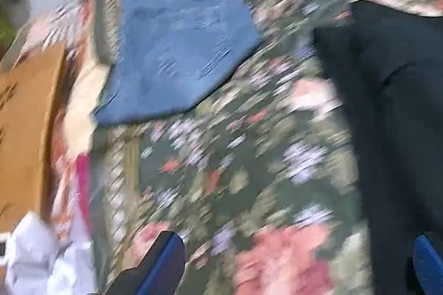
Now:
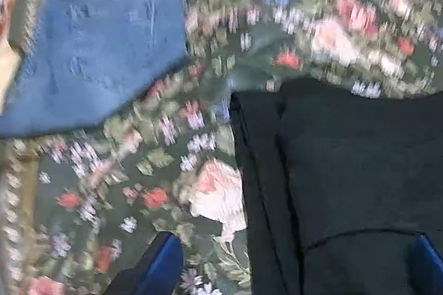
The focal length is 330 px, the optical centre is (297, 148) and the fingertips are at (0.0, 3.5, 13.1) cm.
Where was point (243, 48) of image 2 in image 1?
[310, 13]
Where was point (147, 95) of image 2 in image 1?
[232, 77]
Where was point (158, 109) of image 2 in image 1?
[247, 73]
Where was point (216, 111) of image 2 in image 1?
[299, 55]
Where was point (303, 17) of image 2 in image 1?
out of view
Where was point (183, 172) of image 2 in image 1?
[277, 95]
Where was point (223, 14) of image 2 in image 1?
[286, 0]
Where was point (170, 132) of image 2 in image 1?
[261, 80]
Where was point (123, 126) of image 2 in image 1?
[214, 105]
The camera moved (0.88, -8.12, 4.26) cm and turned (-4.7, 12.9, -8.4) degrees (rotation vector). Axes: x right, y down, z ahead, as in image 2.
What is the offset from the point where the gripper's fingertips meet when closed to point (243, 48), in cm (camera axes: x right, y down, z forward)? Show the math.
In image 1: (310, 13)
Lens distortion: too large to triangulate
Estimated depth ≈ 25.0 cm
Right of the camera ≈ -4.2 cm
Down from the camera ≈ -7.9 cm
From the fingertips = (right, down, depth) - fingertips = (-4.2, -7.9, 25.0) - (0.0, 3.5, 13.1) = (-4.2, -11.4, 11.9) cm
If I closed now, would that point be between the fingertips? no
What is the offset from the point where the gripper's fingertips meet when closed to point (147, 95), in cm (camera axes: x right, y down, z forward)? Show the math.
In image 1: (232, 77)
Lens distortion: large, but it has little effect on this depth
Without the rotation = (232, 77) rotated by (4.7, -12.9, 8.4) degrees = (162, 26)
Parallax in y = 26 - 95 = -69 px
Pixels from centre = 26 - 148 = -122 px
Depth = (focal length × move down - pixels from centre × move ahead) / parallax = (330 × (-8.12) - (-122) × 4.26) / (-69) = (-2679.6 - (-519.72)) / (-69) = -2159.88 / (-69) = 31.3 cm
Right of the camera ≈ -15.5 cm
Down from the camera ≈ -5.5 cm
From the fingertips = (right, down, depth) - fingertips = (-15.5, -5.5, 31.3) - (0.0, 3.5, 13.1) = (-15.5, -9.0, 18.2) cm
If I closed now, would that point be between the fingertips? no
